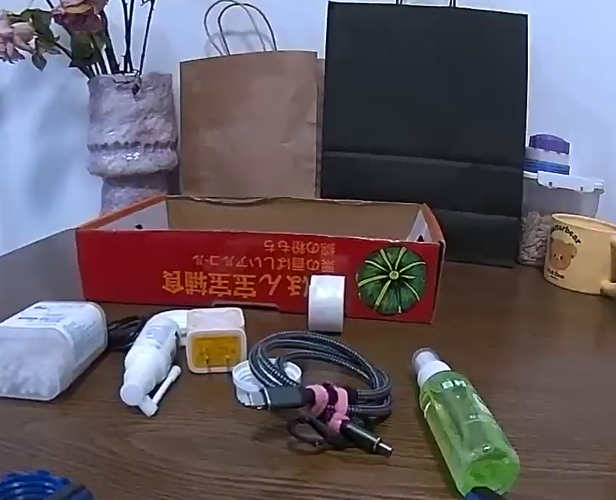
What distance separates the point at 304,118 from the camera?
=> 76.0 centimeters
Where along the depth axis is the point at 92,310, counting from the camera?
=> 37.2 centimeters
Checking: how far is the point at 207,190 from my camera right now?
=> 80.5 centimeters
I want to know how far the point at 445,164 is from the camera.
=> 68.4 centimeters
Which has the larger distance to the camera, the point at 92,42 or the point at 391,403?
=> the point at 92,42
